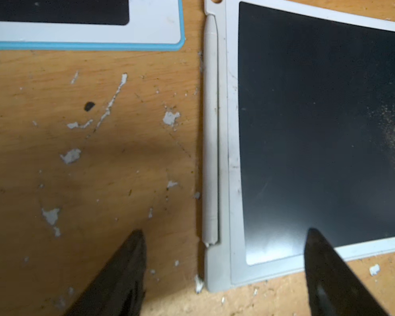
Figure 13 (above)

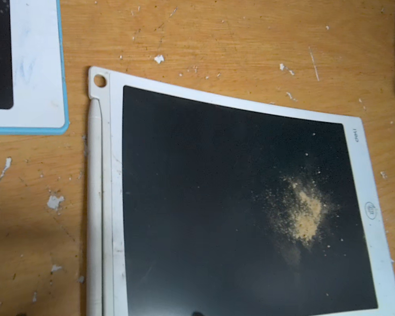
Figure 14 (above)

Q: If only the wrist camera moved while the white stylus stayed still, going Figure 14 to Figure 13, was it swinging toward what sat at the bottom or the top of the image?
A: the bottom
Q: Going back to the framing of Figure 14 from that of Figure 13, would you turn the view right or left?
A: right
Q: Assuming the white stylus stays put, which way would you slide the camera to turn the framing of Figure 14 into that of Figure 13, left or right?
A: left
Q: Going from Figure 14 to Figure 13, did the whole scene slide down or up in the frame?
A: up
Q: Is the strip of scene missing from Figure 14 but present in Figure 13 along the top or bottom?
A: bottom
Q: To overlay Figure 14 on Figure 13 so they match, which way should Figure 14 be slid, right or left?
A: right
